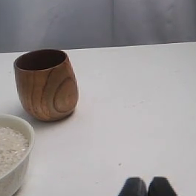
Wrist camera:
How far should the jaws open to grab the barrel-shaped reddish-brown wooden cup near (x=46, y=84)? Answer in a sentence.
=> That'd be about 7.4 cm.
